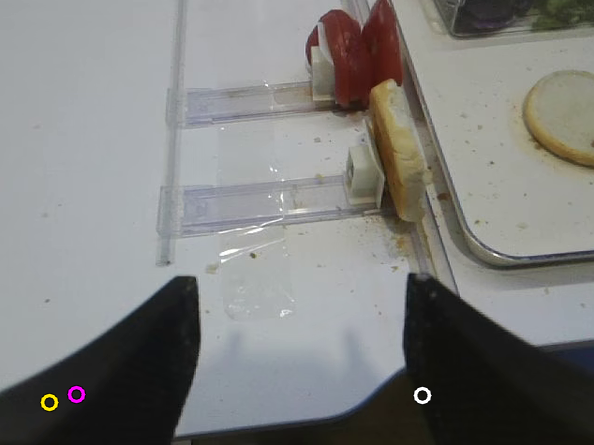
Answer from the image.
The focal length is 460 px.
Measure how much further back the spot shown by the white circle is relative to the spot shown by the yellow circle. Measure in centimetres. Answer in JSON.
{"result_cm": 4.4}
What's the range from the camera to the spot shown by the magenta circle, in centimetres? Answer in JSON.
{"result_cm": 6.7}
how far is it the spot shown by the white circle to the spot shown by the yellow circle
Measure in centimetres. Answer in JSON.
{"result_cm": 7.9}
